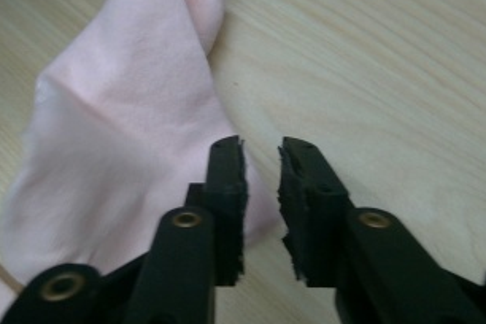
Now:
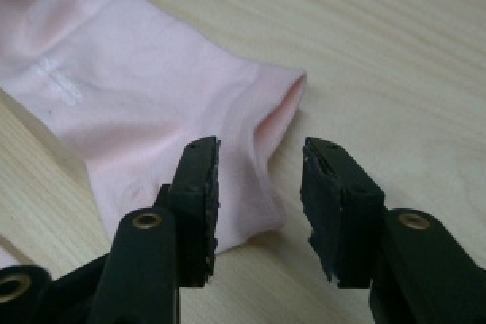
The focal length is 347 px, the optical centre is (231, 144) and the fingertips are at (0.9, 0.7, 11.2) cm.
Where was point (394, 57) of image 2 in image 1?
[410, 97]
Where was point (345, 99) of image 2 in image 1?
[359, 137]
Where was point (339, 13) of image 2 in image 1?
[357, 43]
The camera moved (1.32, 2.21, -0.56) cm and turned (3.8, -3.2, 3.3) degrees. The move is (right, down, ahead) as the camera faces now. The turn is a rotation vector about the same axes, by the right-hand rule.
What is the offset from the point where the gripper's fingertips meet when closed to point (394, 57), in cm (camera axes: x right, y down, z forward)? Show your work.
Same point in image 1: (410, 97)
Lens distortion: small
With the camera's turn undone = (410, 97) rotated by (-3.8, 3.2, -3.3) degrees = (431, 108)
Shift in y = 108 - 57 = 51 px
Pixels from centre = 108 - 144 = -36 px
Depth = (focal length · move down - pixels from centre · move ahead) / shift = (347 · 2.21 - (-36) · (-0.56)) / 51 = (766.87 - 20.16) / 51 = 746.71 / 51 = 14.6 cm
Right of the camera = (x - centre x) · depth / focal length = (394 - 231) · 14.6 / 347 = 6.9 cm
Down from the camera = (y - centre y) · depth / focal length = (57 - 144) · 14.6 / 347 = -3.7 cm
Offset = (right, down, depth) - fingertips = (6.9, -3.7, 14.6) - (0.9, 0.7, 11.2) = (6.0, -4.4, 3.4) cm
Between the fingers? no
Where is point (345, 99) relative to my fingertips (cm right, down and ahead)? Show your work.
Same point in image 1: (359, 137)
Lens distortion: small
With the camera's turn undone = (359, 137) rotated by (-3.8, 3.2, -3.3) degrees = (382, 152)
Shift in y = 152 - 99 = 53 px
Pixels from centre = 152 - 144 = 8 px
Depth = (focal length · move down - pixels from centre · move ahead) / shift = (347 · 2.21 - 8 · (-0.56)) / 53 = (766.87 - (-4.48)) / 53 = 771.35 / 53 = 14.6 cm
Right of the camera = (x - centre x) · depth / focal length = (345 - 231) · 14.6 / 347 = 4.8 cm
Down from the camera = (y - centre y) · depth / focal length = (99 - 144) · 14.6 / 347 = -1.9 cm
Offset = (right, down, depth) - fingertips = (4.8, -1.9, 14.6) - (0.9, 0.7, 11.2) = (3.9, -2.6, 3.4) cm
Between the fingers? no
